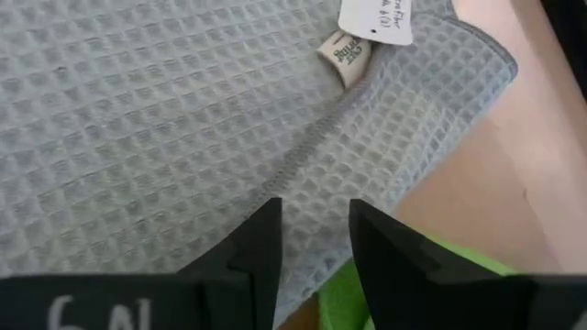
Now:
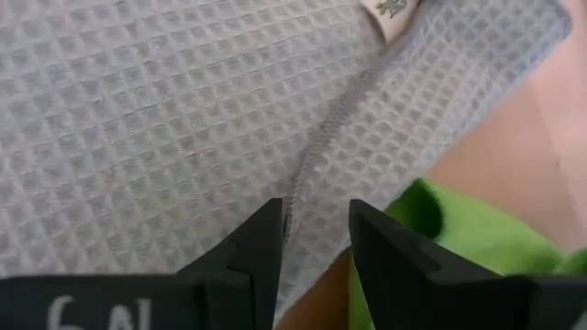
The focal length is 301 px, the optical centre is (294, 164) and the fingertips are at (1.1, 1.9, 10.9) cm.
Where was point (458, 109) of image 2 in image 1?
[417, 151]
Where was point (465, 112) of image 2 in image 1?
[425, 153]
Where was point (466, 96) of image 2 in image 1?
[425, 137]
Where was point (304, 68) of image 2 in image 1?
[258, 122]
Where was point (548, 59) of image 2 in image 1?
[499, 99]
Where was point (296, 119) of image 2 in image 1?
[253, 174]
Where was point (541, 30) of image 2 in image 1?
[490, 73]
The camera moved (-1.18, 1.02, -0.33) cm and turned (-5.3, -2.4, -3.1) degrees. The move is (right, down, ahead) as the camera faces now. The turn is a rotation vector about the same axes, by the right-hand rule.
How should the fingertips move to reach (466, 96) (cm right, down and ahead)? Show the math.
Match in image 1: (425, 137)
Lens distortion: small
Corrected for the turn = (425, 137) rotated by (5.3, 2.4, 3.1) degrees = (444, 116)
Disparity in x = 444 − 466 = -22 px
Pixels from centre = 444 − 294 = 150 px
Depth = (focal length × move right − pixels from centre × move ahead) ÷ disparity = (301 × (-1.18) − 150 × (-0.33)) ÷ (-22) = (-355.18 − (-49.5)) ÷ (-22) = -305.68 ÷ (-22) = 13.9 cm
Right of the camera = (x − centre x) × depth ÷ focal length = (466 − 294) × 13.9 ÷ 301 = 7.9 cm
Down from the camera = (y − centre y) × depth ÷ focal length = (96 − 164) × 13.9 ÷ 301 = -3.1 cm
Offset = (right, down, depth) − fingertips = (7.9, -3.1, 13.9) − (1.1, 1.9, 10.9) = (6.8, -5.0, 3.0) cm
Is that point where the fingertips would close? no
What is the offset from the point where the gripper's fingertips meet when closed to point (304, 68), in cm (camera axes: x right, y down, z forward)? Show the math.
Match in image 1: (258, 122)
Lens distortion: small
Corrected for the turn = (258, 122) rotated by (5.3, 2.4, 3.1) degrees = (273, 92)
Disparity in x = 273 − 304 = -31 px
Pixels from centre = 273 − 294 = -21 px
Depth = (focal length × move right − pixels from centre × move ahead) ÷ disparity = (301 × (-1.18) − (-21) × (-0.33)) ÷ (-31) = (-355.18 − 6.93) ÷ (-31) = -362.11 ÷ (-31) = 11.7 cm
Right of the camera = (x − centre x) × depth ÷ focal length = (304 − 294) × 11.7 ÷ 301 = 0.4 cm
Down from the camera = (y − centre y) × depth ÷ focal length = (68 − 164) × 11.7 ÷ 301 = -3.7 cm
Offset = (right, down, depth) − fingertips = (0.4, -3.7, 11.7) − (1.1, 1.9, 10.9) = (-0.7, -5.6, 0.8) cm
Is that point where the fingertips would close? no
